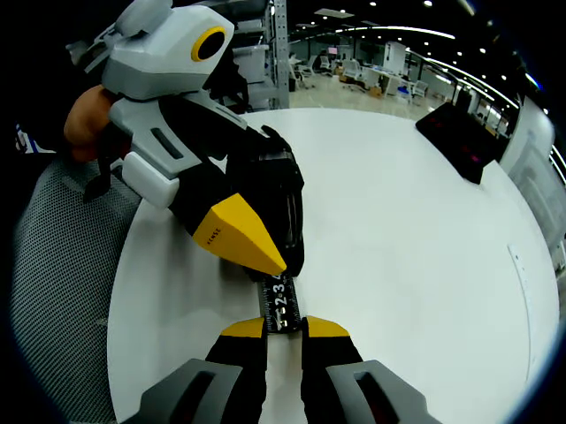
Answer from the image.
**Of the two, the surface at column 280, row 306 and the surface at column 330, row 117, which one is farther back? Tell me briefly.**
The surface at column 330, row 117, I'd say.

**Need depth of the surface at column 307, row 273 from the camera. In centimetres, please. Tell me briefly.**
It's roughly 15.1 cm from the lens.

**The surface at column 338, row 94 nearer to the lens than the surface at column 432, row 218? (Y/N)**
N.

